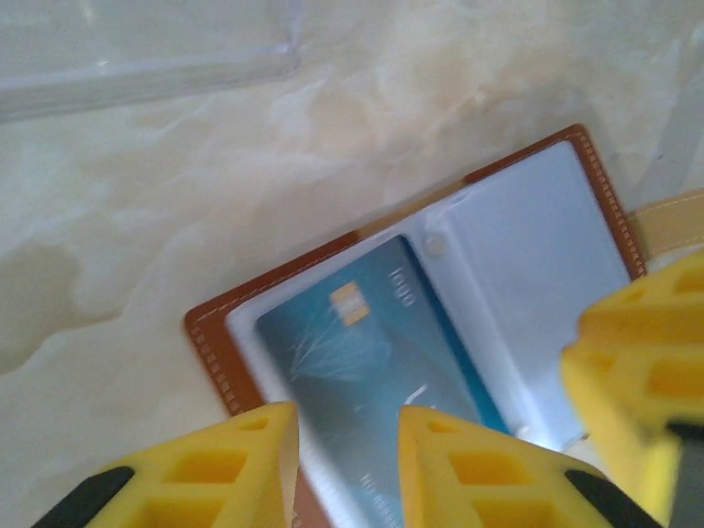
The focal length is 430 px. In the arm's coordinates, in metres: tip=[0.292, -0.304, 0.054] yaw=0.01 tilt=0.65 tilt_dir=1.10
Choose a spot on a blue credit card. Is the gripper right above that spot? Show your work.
Blue credit card: at (365, 343)
Going straight down, the gripper lands at: (314, 400)
Gap right in the image ≈ 0.015 m
Gap up in the image ≈ 0.015 m
Image right, in the arm's axes = (cos(yaw), sin(yaw)) = (cos(0.01), sin(0.01)) = (1.000, 0.010)
Image up, in the arm's axes = (-sin(yaw), cos(yaw)) = (-0.010, 1.000)
Move = gap right × image right + gap up × image up = 0.015 × (1.000, 0.010) + 0.015 × (-0.010, 1.000) = (0.015, 0.015) m
Target = tip + move = (0.292, -0.304) + (0.015, 0.015) = (0.307, -0.289) m
Length of the move = √(0.015² + 0.015²) = 0.021 m
Lined up (within 0.02 m)? 0.021 ≥ 0.02, so no
